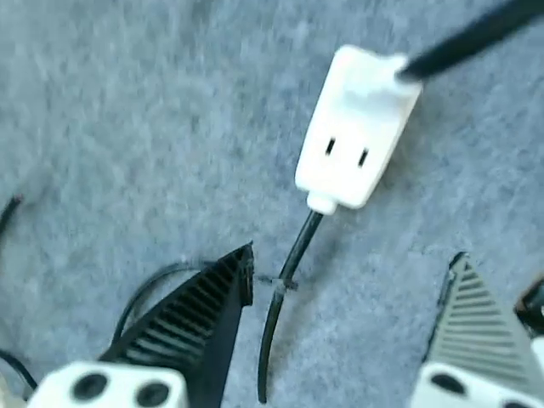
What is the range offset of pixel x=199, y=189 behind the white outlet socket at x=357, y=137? By about 4.2 cm.
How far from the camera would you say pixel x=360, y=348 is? I'd estimate 19.2 cm.
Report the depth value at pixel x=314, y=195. I'd estimate 14.1 cm.
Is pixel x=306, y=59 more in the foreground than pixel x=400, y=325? Yes.
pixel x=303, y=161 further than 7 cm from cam Yes.
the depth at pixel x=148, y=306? Roughly 19.9 cm.
